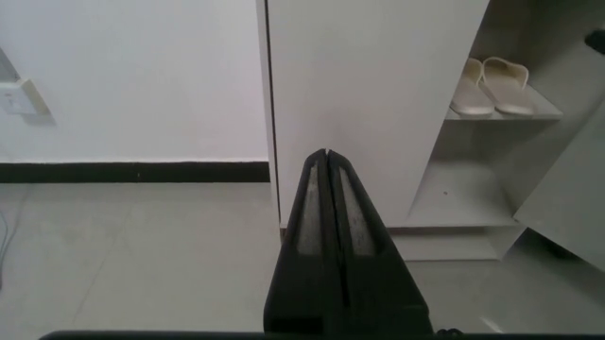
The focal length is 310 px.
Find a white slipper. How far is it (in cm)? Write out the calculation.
Position in the image: (505, 74)
Edge pixels: (480, 85), (525, 85)
Span in pixels = 525 - 480 = 45 px
Actual span: about 9.0 cm
Distance = focal length * actual span / span in pixels = 310 * 9.0 / 45 = 62.0 cm
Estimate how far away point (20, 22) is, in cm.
65.6
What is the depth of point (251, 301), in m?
0.72
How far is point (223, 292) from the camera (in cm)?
73.5
